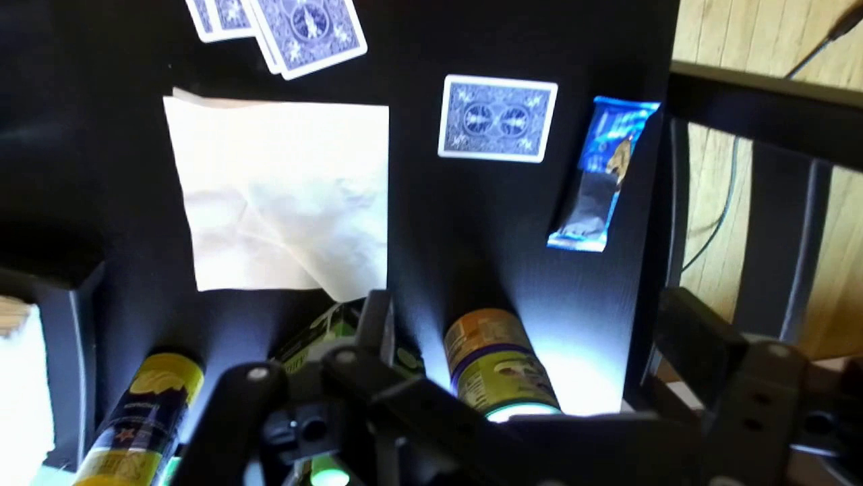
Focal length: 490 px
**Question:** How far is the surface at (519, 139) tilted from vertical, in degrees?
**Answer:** 90

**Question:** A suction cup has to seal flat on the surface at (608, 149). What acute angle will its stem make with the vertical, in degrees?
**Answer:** 6

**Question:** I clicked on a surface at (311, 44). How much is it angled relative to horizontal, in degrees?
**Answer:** 8

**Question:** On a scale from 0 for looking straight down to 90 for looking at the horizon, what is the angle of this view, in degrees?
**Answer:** 29

